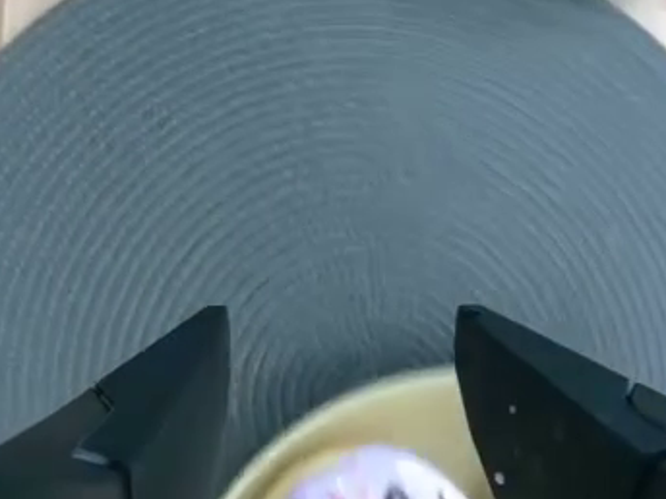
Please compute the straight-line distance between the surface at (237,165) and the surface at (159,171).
around 0.028 m
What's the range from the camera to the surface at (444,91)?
around 0.246 m
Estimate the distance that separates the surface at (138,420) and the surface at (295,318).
around 0.166 m
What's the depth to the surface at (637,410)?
around 0.072 m
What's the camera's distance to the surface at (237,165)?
around 0.231 m
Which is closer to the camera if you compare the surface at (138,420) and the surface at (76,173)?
the surface at (138,420)
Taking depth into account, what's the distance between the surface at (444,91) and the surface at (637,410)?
around 0.192 m
